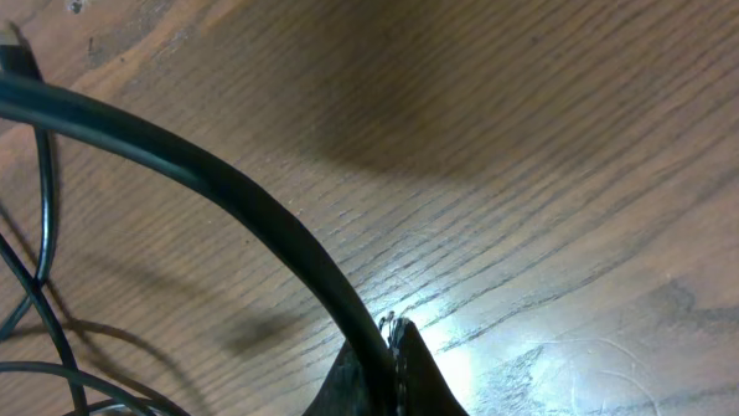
pixel column 82, row 114 z-depth (millimeters)	58
pixel column 620, row 288 z-depth (millimeters)	154
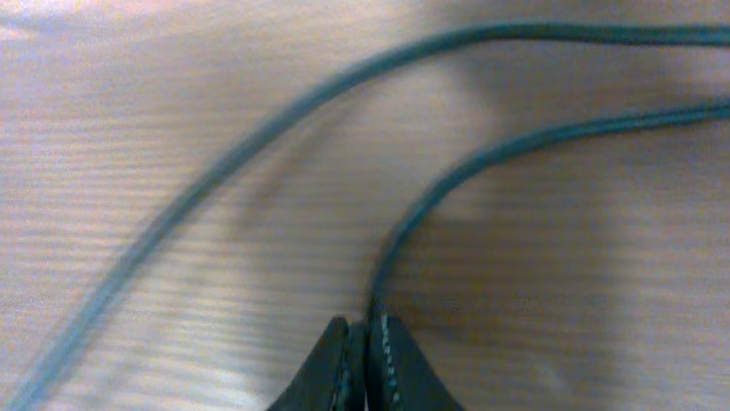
pixel column 461, row 234 z-depth (millimeters)	101
pixel column 151, row 338 z-depth (millimeters)	120
